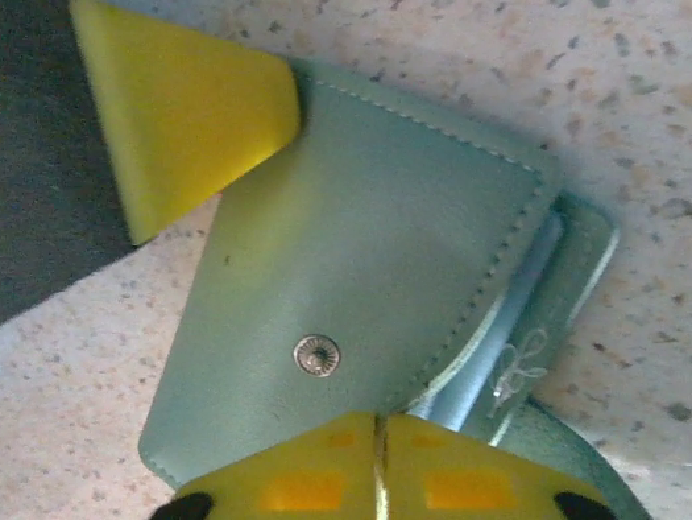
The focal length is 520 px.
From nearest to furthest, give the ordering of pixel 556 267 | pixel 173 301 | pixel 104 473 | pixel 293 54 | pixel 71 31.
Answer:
pixel 71 31, pixel 556 267, pixel 293 54, pixel 173 301, pixel 104 473

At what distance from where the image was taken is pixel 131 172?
0.076 meters

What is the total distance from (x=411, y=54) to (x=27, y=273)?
0.077 metres

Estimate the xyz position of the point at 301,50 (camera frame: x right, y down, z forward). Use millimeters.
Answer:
(-10, -46, 113)

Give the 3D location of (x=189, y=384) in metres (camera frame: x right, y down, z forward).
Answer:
(-0.035, 0.028, 0.118)

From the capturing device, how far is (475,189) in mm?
85

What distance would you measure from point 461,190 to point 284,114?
0.118ft

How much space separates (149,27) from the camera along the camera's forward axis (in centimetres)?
7.4

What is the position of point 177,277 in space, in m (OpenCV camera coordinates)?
(-0.048, 0.005, 0.150)

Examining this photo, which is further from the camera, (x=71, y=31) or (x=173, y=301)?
(x=173, y=301)

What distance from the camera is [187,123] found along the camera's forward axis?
8.1cm

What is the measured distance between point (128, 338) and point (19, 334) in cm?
6.5

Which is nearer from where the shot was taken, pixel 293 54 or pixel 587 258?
pixel 587 258

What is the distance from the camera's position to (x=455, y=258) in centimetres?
8.8

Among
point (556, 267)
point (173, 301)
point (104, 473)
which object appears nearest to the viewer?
point (556, 267)

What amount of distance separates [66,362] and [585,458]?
0.173 m

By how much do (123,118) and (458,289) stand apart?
59 millimetres

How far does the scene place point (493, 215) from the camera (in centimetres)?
8.5

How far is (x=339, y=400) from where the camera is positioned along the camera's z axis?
10.0 centimetres

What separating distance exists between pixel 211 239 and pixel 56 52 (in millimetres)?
52

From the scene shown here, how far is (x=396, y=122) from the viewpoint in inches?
3.55

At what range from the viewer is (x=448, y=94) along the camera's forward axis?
99mm

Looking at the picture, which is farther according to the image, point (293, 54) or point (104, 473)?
point (104, 473)
